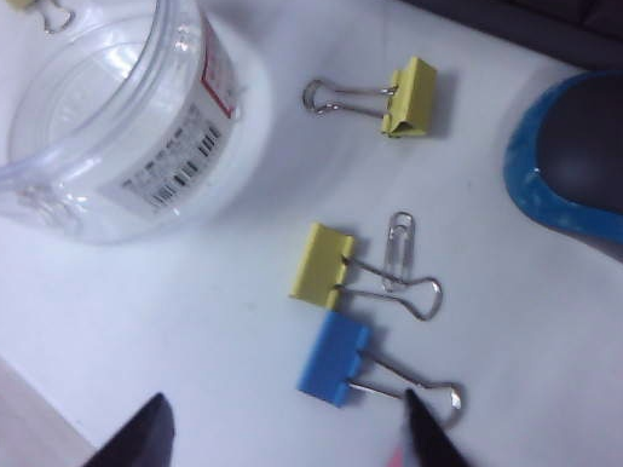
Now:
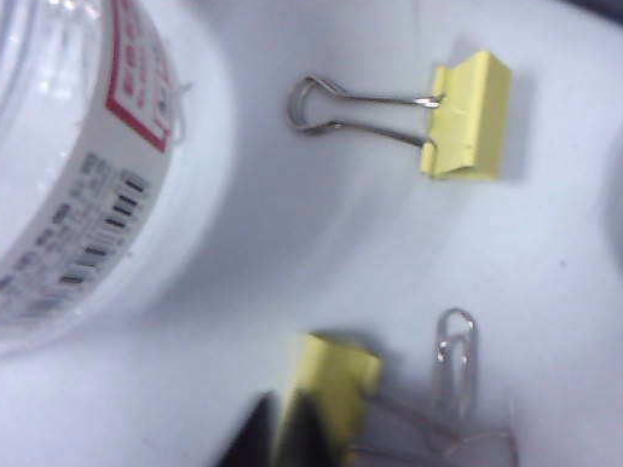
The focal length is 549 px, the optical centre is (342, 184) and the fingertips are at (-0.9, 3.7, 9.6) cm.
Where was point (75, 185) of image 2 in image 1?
[185, 119]
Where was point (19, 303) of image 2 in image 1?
[154, 184]
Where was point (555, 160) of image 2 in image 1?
[467, 123]
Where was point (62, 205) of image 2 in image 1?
[179, 128]
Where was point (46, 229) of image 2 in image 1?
[171, 139]
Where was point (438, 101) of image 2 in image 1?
[394, 90]
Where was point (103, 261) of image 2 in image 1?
[195, 176]
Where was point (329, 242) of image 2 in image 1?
[326, 175]
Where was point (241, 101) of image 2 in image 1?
[276, 95]
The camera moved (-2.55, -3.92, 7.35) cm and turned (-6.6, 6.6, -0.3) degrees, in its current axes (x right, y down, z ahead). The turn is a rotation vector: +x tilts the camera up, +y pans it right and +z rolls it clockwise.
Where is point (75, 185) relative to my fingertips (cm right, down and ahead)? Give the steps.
In image 1: (185, 119)
Lens distortion: small
Without the rotation = (185, 119) rotated by (6.6, -6.6, 0.3) degrees = (110, 48)
Parallax in y = 48 - 185 = -137 px
Pixels from centre = 48 - 184 = -136 px
Depth = (focal length * move down - pixels from centre * move ahead) / parallax = (549 * (-3.92) - (-136) * 7.35) / (-137) = (-2152.08 - (-999.6)) / (-137) = -1152.48 / (-137) = 8.4 cm
Right of the camera = (x - centre x) * depth / focal length = (75 - 342) * 8.4 / 549 = -4.1 cm
Down from the camera = (y - centre y) * depth / focal length = (185 - 184) * 8.4 / 549 = 0.0 cm
From the fingertips = (right, down, depth) - fingertips = (-4.1, 0.0, 8.4) - (-0.9, 3.7, 9.6) = (-3.2, -3.7, -1.2) cm
Between the fingers? no
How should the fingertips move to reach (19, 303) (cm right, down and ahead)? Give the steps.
In image 1: (154, 184)
Lens distortion: small
Without the rotation = (154, 184) rotated by (6.6, -6.6, 0.3) degrees = (79, 118)
Parallax in y = 118 - 303 = -185 px
Pixels from centre = 118 - 184 = -66 px
Depth = (focal length * move down - pixels from centre * move ahead) / parallax = (549 * (-3.92) - (-66) * 7.35) / (-185) = (-2152.08 - (-485.1)) / (-185) = -1666.98 / (-185) = 9.0 cm
Right of the camera = (x - centre x) * depth / focal length = (19 - 342) * 9.0 / 549 = -5.3 cm
Down from the camera = (y - centre y) * depth / focal length = (303 - 184) * 9.0 / 549 = 2.0 cm
From the fingertips = (right, down, depth) - fingertips = (-5.3, 2.0, 9.0) - (-0.9, 3.7, 9.6) = (-4.4, -1.7, -0.6) cm
Between the fingers? no
